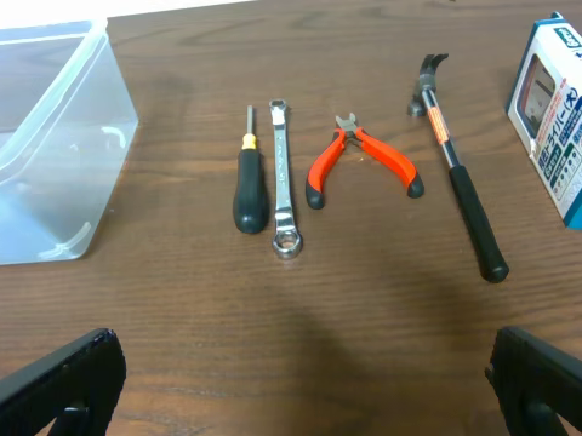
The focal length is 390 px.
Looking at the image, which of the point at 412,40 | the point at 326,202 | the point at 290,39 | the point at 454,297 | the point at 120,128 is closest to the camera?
the point at 454,297

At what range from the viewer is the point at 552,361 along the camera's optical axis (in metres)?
0.07

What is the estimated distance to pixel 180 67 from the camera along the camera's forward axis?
0.44 metres

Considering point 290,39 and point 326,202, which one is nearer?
point 326,202

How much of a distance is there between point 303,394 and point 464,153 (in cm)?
21.6

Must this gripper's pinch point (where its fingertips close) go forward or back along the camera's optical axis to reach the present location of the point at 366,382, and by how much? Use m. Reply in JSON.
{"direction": "forward", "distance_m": 0.108}

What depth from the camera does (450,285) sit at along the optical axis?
232mm

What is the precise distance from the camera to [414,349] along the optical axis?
21.1cm

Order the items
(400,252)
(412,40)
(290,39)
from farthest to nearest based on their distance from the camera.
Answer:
1. (290,39)
2. (412,40)
3. (400,252)

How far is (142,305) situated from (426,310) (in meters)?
0.17

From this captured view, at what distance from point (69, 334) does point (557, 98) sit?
34.2 centimetres

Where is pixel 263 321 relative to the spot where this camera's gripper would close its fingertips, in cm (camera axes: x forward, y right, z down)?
(13.7, -1.8, 2.6)

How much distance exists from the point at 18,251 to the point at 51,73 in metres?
0.16

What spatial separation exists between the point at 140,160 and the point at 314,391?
242 mm

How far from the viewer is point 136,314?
244mm

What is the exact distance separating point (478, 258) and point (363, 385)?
107mm

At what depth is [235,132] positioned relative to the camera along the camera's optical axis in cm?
35.1

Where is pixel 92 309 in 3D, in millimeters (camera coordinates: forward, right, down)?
(250, -125, 58)

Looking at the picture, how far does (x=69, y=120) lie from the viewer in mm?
250

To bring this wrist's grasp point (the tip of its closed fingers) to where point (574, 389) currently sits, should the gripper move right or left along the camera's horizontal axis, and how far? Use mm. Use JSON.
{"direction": "right", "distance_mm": 47}

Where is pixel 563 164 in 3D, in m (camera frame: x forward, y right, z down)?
(0.248, 0.176, -0.035)

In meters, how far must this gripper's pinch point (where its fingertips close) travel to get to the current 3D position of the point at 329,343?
0.13

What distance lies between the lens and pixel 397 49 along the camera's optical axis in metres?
0.41

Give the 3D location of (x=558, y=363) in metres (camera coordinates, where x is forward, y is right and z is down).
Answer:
(0.072, 0.050, 0.027)

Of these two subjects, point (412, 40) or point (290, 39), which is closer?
point (412, 40)

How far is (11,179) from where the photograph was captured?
8.18 inches

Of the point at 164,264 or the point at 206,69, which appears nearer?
the point at 164,264
